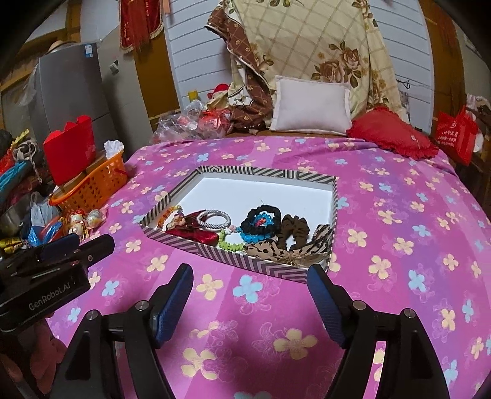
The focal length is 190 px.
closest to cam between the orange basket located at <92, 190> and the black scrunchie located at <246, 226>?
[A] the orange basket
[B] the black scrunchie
[B] the black scrunchie

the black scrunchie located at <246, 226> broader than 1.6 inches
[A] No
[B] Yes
[B] Yes

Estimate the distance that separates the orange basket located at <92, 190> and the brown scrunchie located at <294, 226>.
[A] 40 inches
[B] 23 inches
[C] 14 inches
[B] 23 inches

